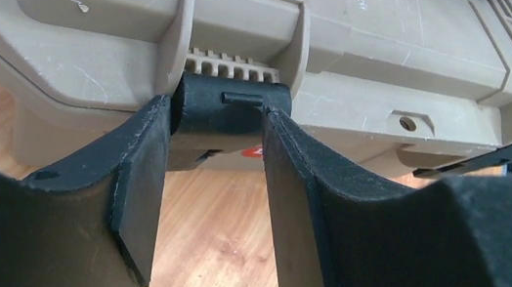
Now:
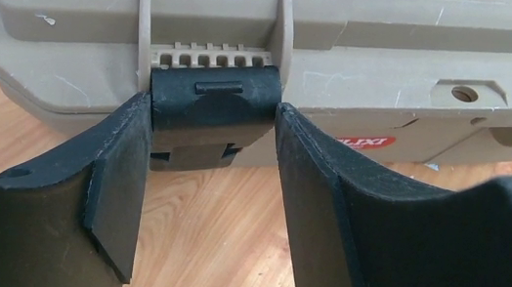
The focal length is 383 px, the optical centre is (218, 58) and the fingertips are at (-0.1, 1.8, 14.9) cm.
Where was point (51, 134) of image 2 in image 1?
out of view
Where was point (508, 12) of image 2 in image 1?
[450, 62]
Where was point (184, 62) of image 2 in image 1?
[203, 69]
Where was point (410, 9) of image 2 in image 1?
[388, 49]
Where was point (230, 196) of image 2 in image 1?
[174, 199]
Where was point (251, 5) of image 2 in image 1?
[275, 25]
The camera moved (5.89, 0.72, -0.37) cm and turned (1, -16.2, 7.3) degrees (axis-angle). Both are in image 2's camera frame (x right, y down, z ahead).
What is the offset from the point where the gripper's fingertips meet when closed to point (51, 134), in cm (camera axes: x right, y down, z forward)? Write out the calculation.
Match in image 1: out of view, so can't triangulate
Depth ≈ 32.1 cm
Right of the camera = (x - centre x) × depth / focal length = (51 - 218) × 32.1 / 383 = -14.0 cm
Down from the camera = (y - centre y) × depth / focal length = (134 - 58) × 32.1 / 383 = 6.4 cm
From the fingertips = (right, down, depth) - fingertips = (-14.0, 6.4, 32.1) - (-0.1, 1.8, 14.9) = (-13.9, 4.6, 17.2) cm
Between the fingers? no
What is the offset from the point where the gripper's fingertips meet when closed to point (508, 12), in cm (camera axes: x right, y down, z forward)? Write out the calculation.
Match in image 1: (450, 62)
Lens distortion: small
Corrected for the turn = (450, 62) rotated by (-1, 16.2, -7.3) degrees = (633, 25)
Shift in x = 633 - 508 = 125 px
Pixels from centre = 633 - 218 = 415 px
Depth = (focal length × move right - pixels from centre × move ahead) / shift = (383 × 5.89 - 415 × (-0.37)) / 125 = (2255.87 - (-153.55)) / 125 = 2409.42 / 125 = 19.3 cm
Right of the camera ≈ 14.9 cm
Down from the camera ≈ -2.4 cm
From the fingertips = (right, down, depth) - fingertips = (14.9, -2.4, 19.3) - (-0.1, 1.8, 14.9) = (15.0, -4.2, 4.4) cm
Between the fingers? no
